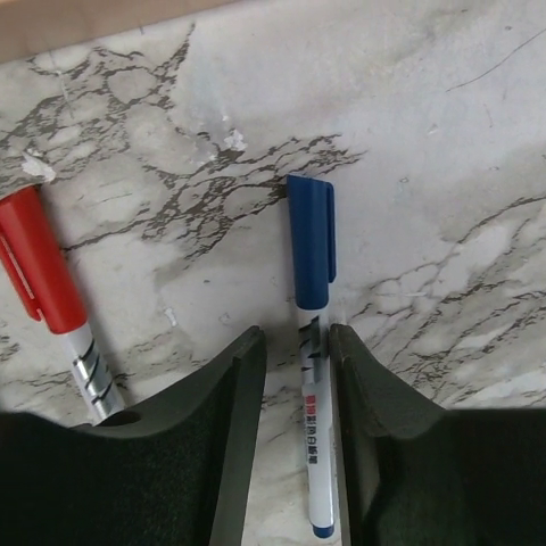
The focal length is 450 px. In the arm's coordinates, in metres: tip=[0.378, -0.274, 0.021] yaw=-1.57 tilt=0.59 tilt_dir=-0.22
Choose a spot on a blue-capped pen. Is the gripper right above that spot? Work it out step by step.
Blue-capped pen: pixel (316, 456)
Spot straight below the gripper: (296, 334)
Gap right in the picture ≈ 0.007 m
Gap up in the picture ≈ -0.049 m
Picture right, in the arm's axes = (cos(yaw), sin(yaw)) = (cos(-1.57), sin(-1.57)) = (0.001, -1.000)
Picture up, in the arm's axes = (-sin(yaw), cos(yaw)) = (1.000, 0.001)
Move = gap right × picture right + gap up × picture up = 0.007 × (0.001, -1.000) + (-0.049) × (1.000, 0.001) = (-0.049, -0.007) m
Goal = tip + move = (0.378, -0.274) + (-0.049, -0.007) = (0.329, -0.281) m
Length of the move = √((-0.049)² + (-0.007)²) = 0.049 m
Lined up (within 0.02 m)? 0.049 ≥ 0.02, so no
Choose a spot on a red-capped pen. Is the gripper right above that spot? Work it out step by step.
Red-capped pen: pixel (47, 290)
Spot straight below the gripper: (296, 334)
Gap right in the picture ≈ -0.072 m
Gap up in the picture ≈ 0.022 m
Picture right, in the arm's axes = (cos(yaw), sin(yaw)) = (cos(-1.57), sin(-1.57)) = (0.001, -1.000)
Picture up, in the arm's axes = (-sin(yaw), cos(yaw)) = (1.000, 0.001)
Move = gap right × picture right + gap up × picture up = -0.072 × (0.001, -1.000) + 0.022 × (1.000, 0.001) = (0.022, 0.072) m
Goal = tip + move = (0.378, -0.274) + (0.022, 0.072) = (0.400, -0.202) m
Length of the move = √(0.022² + 0.072²) = 0.075 m
Lined up (within 0.02 m)? 0.075 ≥ 0.02, so no
